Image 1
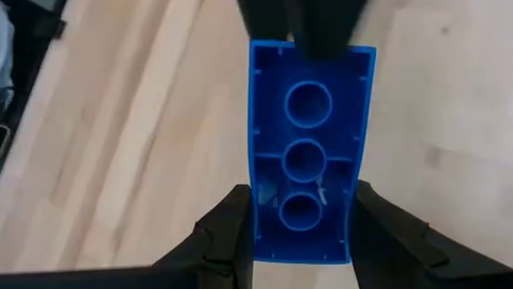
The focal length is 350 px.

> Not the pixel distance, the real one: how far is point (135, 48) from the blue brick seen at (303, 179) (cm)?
Around 34.1 centimeters.
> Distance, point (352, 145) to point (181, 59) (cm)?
Around 28.5 centimeters.
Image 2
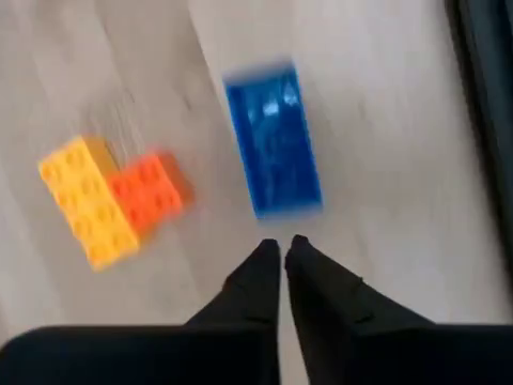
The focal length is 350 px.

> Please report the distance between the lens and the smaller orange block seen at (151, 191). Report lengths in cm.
Around 16.9 centimeters.
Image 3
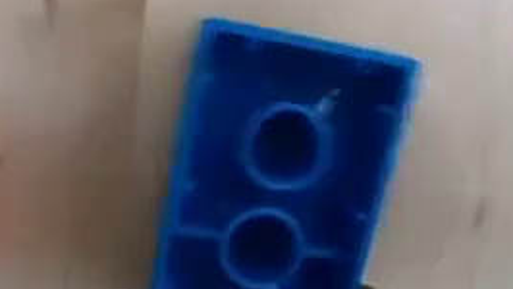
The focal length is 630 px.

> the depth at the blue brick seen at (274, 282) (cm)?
Around 8.9 centimeters.
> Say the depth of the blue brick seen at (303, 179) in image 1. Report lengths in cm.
Around 9.4 centimeters.
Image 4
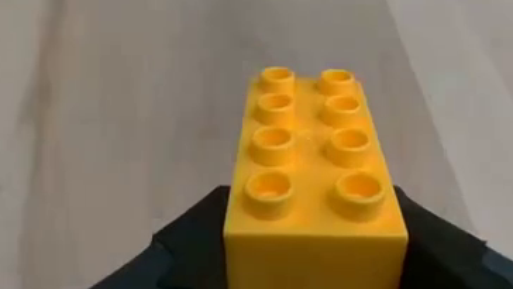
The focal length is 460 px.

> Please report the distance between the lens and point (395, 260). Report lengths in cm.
Around 8.0 centimeters.
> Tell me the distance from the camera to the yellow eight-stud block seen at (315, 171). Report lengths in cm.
Around 9.1 centimeters.
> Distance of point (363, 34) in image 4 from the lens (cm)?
Around 25.4 centimeters.
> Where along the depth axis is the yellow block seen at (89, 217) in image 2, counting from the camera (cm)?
Around 17.7 centimeters.
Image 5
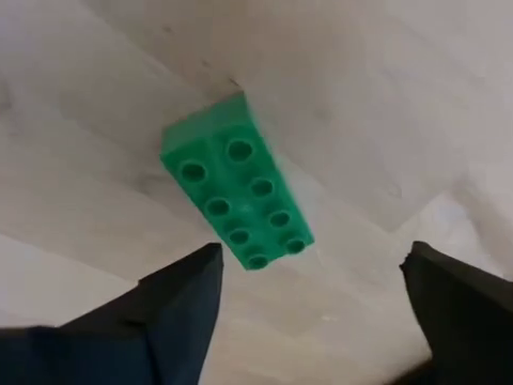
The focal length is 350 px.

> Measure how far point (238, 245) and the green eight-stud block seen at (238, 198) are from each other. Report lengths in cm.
Around 1.9 centimeters.
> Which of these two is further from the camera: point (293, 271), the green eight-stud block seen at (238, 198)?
Point (293, 271).
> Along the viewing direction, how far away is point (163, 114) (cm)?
Around 11.9 centimeters.
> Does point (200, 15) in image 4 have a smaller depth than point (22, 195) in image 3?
No.
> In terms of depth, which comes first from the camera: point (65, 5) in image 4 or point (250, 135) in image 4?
Point (250, 135) in image 4.
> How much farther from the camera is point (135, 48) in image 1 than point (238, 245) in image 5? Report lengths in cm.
26.4 centimeters.
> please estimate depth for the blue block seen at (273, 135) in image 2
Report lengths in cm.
Around 15.1 centimeters.
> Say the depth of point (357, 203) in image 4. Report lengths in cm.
Around 7.8 centimeters.
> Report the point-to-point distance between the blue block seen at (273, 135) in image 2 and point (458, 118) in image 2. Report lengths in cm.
Around 8.4 centimeters.
